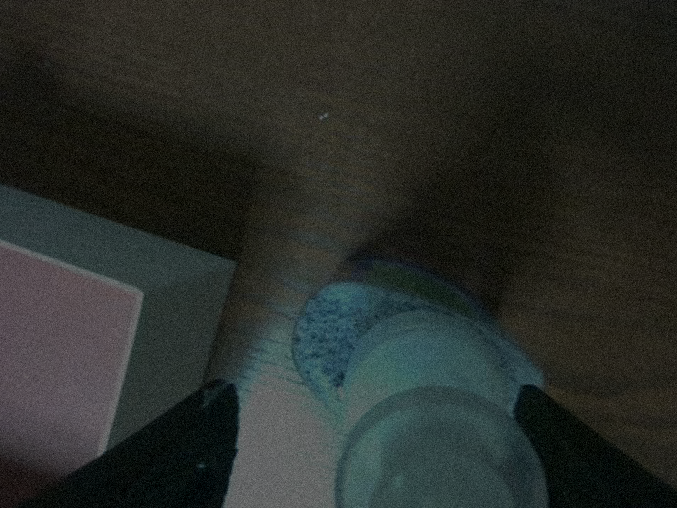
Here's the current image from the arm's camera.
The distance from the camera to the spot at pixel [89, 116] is 246 mm.
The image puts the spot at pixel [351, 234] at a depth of 235 mm.
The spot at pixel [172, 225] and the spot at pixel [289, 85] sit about 94 mm from each other.
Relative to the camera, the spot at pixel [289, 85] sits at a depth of 232 mm.
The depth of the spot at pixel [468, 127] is 223 mm.
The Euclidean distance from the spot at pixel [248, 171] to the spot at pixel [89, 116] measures 89 mm.
